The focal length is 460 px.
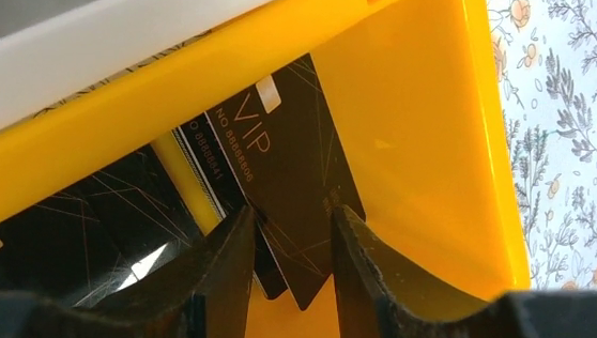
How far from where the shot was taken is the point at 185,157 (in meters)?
0.142

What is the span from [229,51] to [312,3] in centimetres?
2.0

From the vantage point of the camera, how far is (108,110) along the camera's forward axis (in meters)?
0.073

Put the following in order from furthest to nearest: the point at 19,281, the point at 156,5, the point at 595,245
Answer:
the point at 595,245 > the point at 19,281 > the point at 156,5

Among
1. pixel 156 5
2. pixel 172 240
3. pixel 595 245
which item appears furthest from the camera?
pixel 595 245

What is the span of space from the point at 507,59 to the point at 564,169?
110 mm

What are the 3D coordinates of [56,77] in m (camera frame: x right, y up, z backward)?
(-0.036, 0.014, -0.067)

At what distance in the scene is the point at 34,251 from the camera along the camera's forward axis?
12.8cm

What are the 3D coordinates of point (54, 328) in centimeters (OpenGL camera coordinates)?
(-1.8, -1.2, -3.5)

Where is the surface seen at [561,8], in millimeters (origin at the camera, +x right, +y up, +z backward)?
(160, 98, -280)

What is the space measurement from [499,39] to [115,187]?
21.3 cm

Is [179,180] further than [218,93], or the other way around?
[179,180]

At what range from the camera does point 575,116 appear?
31.5 centimetres

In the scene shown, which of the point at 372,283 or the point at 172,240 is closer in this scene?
the point at 372,283

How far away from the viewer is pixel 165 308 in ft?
0.226

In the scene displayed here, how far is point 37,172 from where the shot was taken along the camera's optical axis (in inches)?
2.77

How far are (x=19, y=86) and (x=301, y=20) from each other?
0.050 m

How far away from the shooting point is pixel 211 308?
0.076 m

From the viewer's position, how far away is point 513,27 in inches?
10.08

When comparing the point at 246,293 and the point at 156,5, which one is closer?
the point at 156,5

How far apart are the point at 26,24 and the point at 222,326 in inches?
3.95

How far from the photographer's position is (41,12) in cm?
12.7

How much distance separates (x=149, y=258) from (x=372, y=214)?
0.082 m
